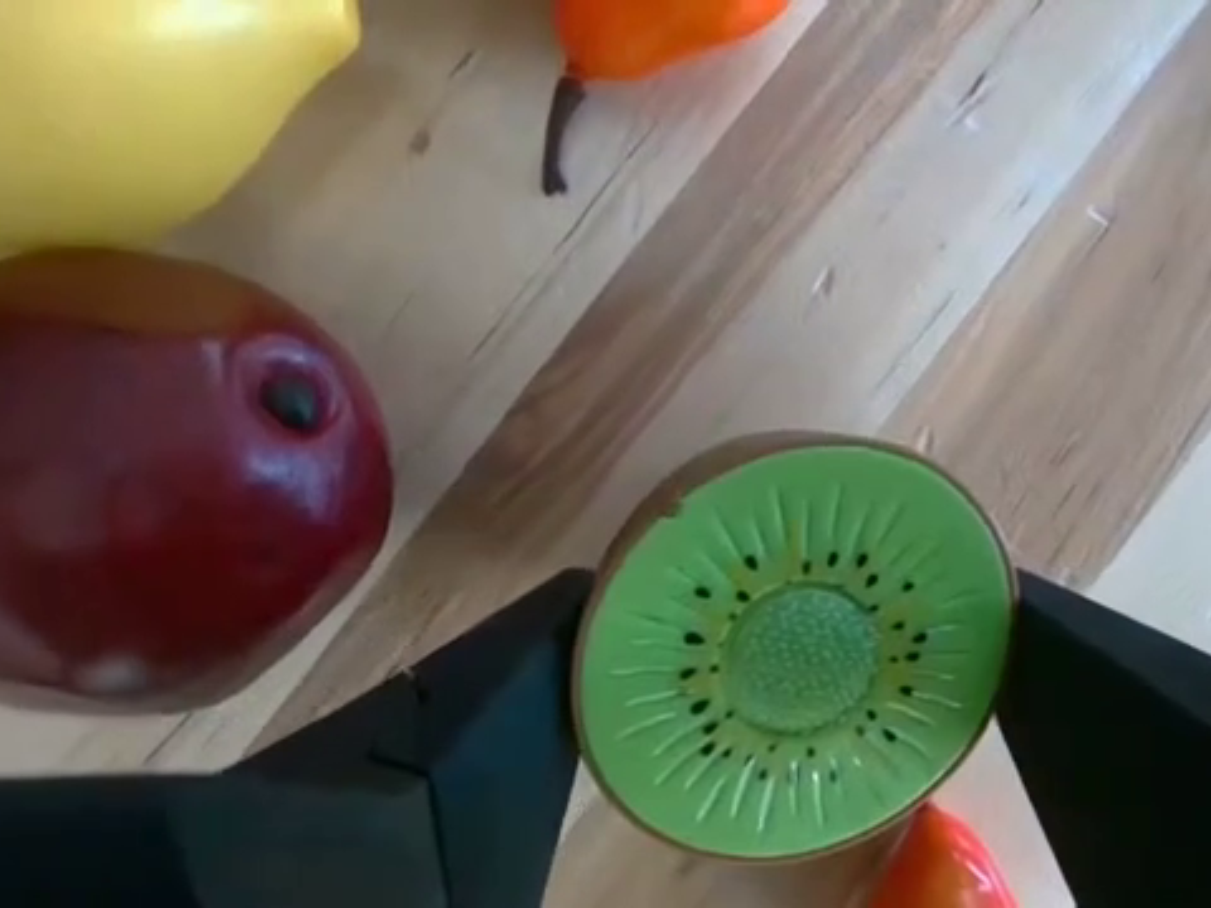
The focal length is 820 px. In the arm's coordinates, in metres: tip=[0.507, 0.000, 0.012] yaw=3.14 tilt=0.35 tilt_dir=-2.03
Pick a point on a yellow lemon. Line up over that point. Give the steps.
Yellow lemon: pixel (102, 102)
Spot straight below the gripper: (802, 593)
Offset right in the picture ≈ -0.070 m
Offset up in the picture ≈ 0.051 m
Picture right, in the arm's axes = (cos(yaw), sin(yaw)) = (cos(3.14), sin(3.14)) = (-1.000, 0.002)
Picture up, in the arm's axes = (-sin(yaw), cos(yaw)) = (-0.002, -1.000)
Move = offset right * picture right + offset up * picture up = -0.070 * (-1.000, 0.002) + 0.051 * (-0.002, -1.000) = (0.070, -0.051) m
Goal = tip + move = (0.507, 0.000) + (0.070, -0.051) = (0.577, -0.051) m
Distance to move = sqrt(0.070^2 + (-0.051)^2) = 0.087 m
Lined up before the move (within 0.02 m)? 0.087 >= 0.02, so no
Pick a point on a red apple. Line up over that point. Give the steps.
Red apple: pixel (114, 480)
Spot straight below the gripper: (802, 593)
Offset right in the picture ≈ -0.068 m
Offset up in the picture ≈ 0.018 m
Picture right, in the arm's axes = (cos(yaw), sin(yaw)) = (cos(3.14), sin(3.14)) = (-1.000, 0.002)
Picture up, in the arm's axes = (-sin(yaw), cos(yaw)) = (-0.002, -1.000)
Move = offset right * picture right + offset up * picture up = -0.068 * (-1.000, 0.002) + 0.018 * (-0.002, -1.000) = (0.068, -0.018) m
Goal = tip + move = (0.507, 0.000) + (0.068, -0.018) = (0.575, -0.018) m
Distance to move = sqrt(0.068^2 + (-0.018)^2) = 0.070 m
Lined up before the move (within 0.02 m)? 0.070 >= 0.02, so no
